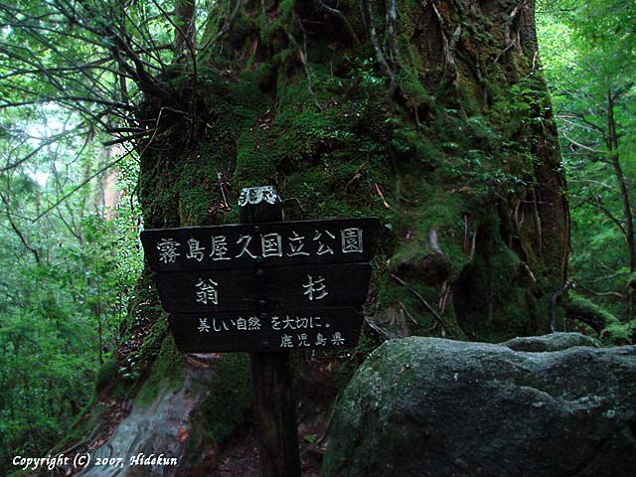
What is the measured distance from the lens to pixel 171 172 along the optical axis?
5.18 m

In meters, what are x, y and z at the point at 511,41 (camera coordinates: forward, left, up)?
(6.41, -2.45, 2.50)

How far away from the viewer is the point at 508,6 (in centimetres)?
661

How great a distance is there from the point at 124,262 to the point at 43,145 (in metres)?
3.90

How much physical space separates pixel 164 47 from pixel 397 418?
5.48 metres

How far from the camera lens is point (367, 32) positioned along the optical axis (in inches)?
210

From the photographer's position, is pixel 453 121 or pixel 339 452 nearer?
pixel 339 452

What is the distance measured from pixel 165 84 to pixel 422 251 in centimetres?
301

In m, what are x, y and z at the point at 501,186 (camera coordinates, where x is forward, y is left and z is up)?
(4.98, -1.81, 0.51)

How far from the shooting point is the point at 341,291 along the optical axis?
8.39 feet

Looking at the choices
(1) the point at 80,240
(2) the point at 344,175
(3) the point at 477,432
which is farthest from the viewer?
(1) the point at 80,240

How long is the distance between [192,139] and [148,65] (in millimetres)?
812

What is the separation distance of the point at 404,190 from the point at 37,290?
23.8ft

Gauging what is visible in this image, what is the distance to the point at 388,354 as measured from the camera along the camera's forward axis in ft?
8.07

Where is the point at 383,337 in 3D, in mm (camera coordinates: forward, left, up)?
(3947, -508, -772)

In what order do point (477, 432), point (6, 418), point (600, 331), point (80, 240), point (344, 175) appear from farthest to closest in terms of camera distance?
point (80, 240) > point (6, 418) > point (600, 331) > point (344, 175) > point (477, 432)

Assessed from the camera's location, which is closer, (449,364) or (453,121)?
(449,364)

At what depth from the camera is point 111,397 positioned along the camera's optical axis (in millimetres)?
4176

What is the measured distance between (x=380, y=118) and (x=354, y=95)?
0.40 m

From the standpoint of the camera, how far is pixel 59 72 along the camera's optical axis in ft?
14.6

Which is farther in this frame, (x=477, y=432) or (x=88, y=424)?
(x=88, y=424)

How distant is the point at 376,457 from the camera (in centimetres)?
216

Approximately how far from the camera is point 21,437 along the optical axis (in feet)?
23.2
